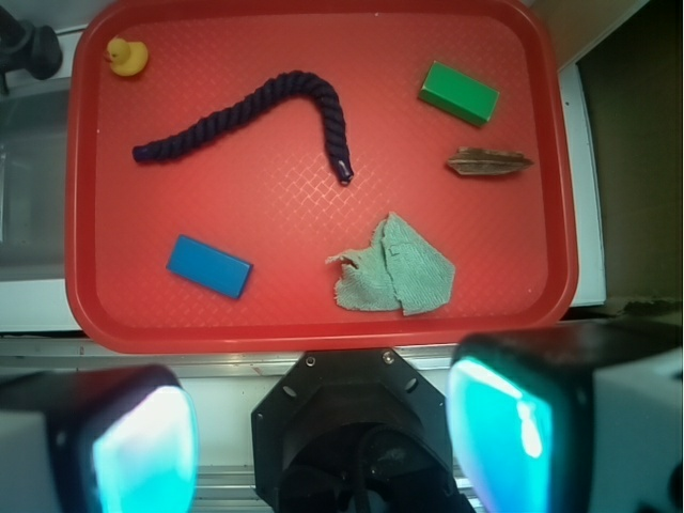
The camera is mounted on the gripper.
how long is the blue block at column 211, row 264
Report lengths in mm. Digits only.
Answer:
62
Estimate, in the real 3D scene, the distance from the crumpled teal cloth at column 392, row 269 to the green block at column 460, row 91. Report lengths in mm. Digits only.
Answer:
158
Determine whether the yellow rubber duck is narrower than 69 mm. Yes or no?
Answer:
Yes.
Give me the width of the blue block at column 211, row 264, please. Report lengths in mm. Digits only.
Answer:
31
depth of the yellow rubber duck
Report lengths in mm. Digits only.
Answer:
275
